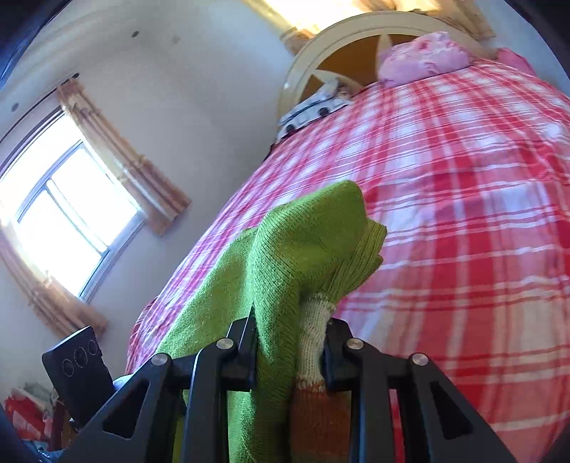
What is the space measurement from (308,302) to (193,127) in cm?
216.8

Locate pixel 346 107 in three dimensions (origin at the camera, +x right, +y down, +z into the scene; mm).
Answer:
(333, -774, 1025)

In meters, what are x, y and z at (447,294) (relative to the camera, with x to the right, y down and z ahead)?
(0.143, 0.045, 0.152)

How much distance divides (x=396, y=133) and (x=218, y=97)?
1.999 m

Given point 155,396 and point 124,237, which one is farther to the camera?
point 124,237

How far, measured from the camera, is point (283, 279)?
0.094 meters

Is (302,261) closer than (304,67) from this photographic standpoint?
Yes

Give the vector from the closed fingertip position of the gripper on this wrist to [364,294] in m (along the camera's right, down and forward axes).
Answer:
(0.081, 0.017, 0.088)

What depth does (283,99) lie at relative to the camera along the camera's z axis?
149.5cm

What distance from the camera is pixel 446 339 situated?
126 mm

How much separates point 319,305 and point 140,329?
2.724 ft

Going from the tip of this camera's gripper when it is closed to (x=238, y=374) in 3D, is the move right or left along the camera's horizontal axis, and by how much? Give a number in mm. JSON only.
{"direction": "left", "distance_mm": 18}

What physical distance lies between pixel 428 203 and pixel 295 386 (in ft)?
0.892

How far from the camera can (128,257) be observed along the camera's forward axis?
1.294m

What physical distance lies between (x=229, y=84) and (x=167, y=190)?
1.153 meters

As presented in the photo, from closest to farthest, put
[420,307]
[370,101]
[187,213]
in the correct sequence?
[420,307] → [370,101] → [187,213]

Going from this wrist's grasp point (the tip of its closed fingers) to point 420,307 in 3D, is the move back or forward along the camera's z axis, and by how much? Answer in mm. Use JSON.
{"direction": "forward", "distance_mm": 34}

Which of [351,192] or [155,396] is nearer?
[155,396]

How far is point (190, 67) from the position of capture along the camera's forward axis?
149.9 cm

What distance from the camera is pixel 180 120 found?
63.63 inches

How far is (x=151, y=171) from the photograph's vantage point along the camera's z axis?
1.370 m

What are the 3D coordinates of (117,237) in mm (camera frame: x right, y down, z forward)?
(-1279, -47, 1278)

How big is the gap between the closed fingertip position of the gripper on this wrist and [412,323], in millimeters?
117

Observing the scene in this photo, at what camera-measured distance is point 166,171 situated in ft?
4.950

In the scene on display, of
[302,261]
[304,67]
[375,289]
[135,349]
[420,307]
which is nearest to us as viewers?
[302,261]

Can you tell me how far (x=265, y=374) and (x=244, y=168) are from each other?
2.191 metres

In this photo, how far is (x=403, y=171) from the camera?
319 millimetres
